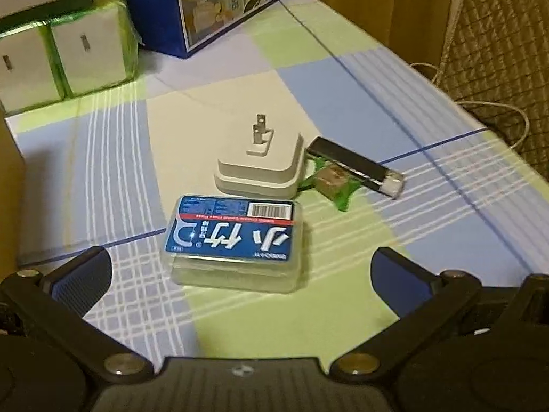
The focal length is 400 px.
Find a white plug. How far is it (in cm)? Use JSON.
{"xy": [263, 164], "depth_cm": 28.3}
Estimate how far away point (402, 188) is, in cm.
29.0
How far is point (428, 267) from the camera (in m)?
0.239
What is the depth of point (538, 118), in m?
0.614
